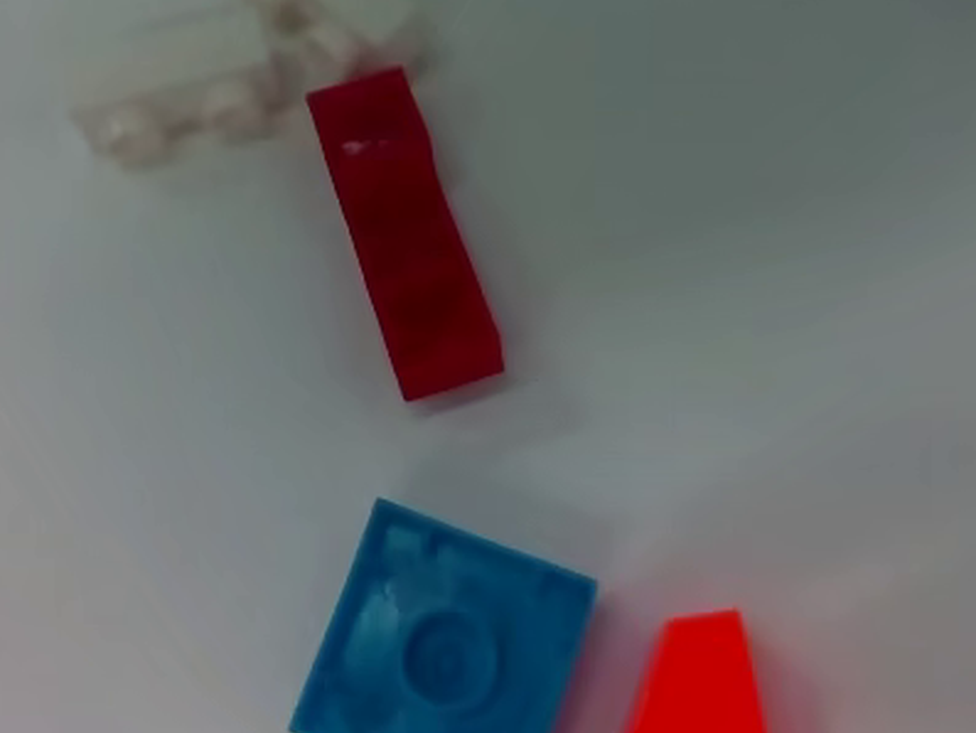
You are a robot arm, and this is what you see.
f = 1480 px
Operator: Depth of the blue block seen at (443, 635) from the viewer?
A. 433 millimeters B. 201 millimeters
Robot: B
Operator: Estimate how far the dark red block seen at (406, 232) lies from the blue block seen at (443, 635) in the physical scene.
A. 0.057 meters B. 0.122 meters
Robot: A
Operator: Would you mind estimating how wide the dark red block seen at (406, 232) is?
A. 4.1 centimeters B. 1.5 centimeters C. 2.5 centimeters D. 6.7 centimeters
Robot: B
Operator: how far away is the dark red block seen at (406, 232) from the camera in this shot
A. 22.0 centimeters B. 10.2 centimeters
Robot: A
